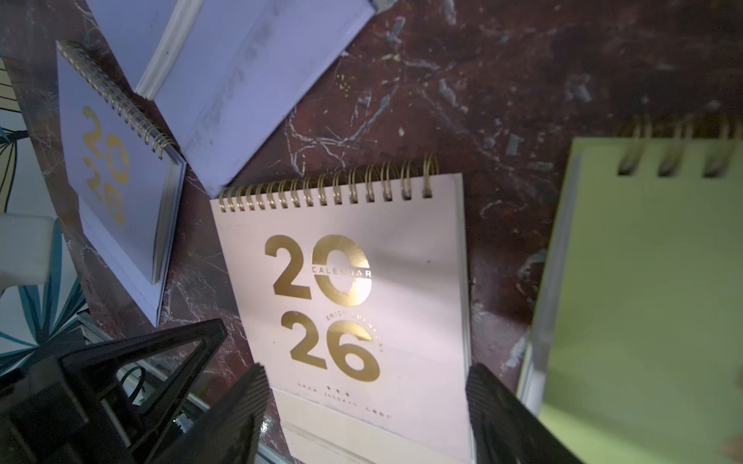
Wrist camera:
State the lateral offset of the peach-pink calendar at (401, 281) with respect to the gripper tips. Right 1.6 cm
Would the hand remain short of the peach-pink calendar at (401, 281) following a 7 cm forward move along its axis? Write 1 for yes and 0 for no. 0
